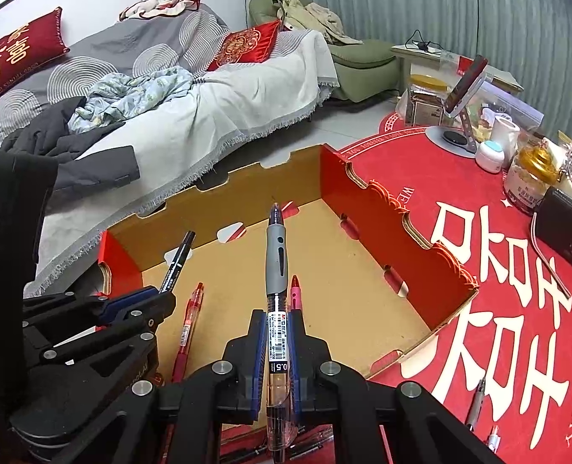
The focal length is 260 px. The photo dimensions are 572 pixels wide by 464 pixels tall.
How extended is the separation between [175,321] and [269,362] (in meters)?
0.196

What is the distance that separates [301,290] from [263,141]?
1.299 meters

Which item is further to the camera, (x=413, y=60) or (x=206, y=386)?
(x=413, y=60)

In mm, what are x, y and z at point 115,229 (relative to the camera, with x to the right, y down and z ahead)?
(-197, -7, 256)

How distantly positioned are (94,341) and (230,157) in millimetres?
1345

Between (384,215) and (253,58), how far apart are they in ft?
4.160

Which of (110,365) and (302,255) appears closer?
(110,365)

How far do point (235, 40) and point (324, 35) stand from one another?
75.5cm

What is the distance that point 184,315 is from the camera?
26.2cm

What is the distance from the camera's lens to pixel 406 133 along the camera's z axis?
1.670 ft

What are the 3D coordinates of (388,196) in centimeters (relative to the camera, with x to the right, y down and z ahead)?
(9.6, -3.4, 22.9)

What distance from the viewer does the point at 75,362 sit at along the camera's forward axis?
7.3 centimetres

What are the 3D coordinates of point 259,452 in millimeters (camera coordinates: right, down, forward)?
(-21, 181, 156)

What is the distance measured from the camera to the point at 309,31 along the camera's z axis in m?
1.097

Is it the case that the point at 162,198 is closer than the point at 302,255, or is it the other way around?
the point at 302,255

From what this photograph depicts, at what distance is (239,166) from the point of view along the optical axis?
4.164ft

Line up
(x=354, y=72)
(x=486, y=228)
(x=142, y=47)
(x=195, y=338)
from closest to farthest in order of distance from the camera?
(x=195, y=338), (x=486, y=228), (x=142, y=47), (x=354, y=72)

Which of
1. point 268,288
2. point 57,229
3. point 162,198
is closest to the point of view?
point 268,288

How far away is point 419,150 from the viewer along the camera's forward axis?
1.490 ft

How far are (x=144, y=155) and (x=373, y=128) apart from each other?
132.0 centimetres

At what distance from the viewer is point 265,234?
1.090ft

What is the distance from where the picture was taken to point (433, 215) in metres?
0.330

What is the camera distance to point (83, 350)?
0.258 ft
